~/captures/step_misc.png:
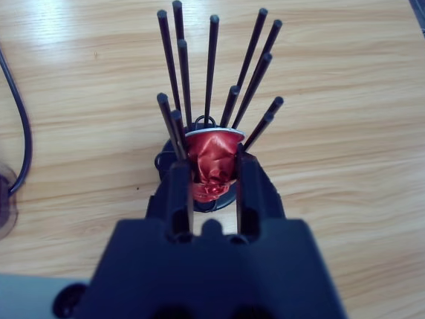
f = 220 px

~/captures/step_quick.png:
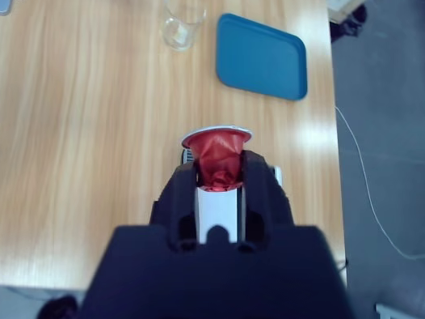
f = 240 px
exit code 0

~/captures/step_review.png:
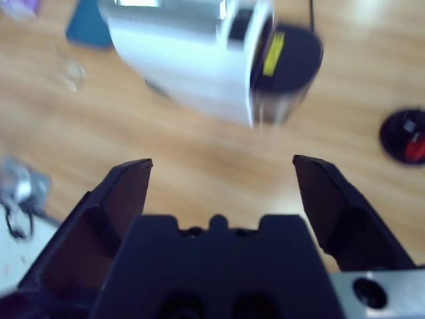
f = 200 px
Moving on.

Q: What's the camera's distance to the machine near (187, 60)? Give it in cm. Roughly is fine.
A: 24 centimeters
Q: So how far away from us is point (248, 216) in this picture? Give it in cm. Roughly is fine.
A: 40 centimeters
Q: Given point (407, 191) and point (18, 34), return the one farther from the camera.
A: point (18, 34)
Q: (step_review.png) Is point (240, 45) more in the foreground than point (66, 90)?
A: yep
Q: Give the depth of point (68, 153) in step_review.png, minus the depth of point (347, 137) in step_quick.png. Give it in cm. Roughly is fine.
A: -117 centimeters
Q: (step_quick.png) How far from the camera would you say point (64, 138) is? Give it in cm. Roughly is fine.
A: 39 centimeters
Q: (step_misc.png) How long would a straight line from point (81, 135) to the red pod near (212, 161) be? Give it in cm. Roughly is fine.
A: 22 centimeters
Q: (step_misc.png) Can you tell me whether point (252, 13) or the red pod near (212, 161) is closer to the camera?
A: the red pod near (212, 161)
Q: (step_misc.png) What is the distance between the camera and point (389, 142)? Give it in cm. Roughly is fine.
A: 31 centimeters
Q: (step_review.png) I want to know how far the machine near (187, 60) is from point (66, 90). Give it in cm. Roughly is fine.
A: 47 centimeters
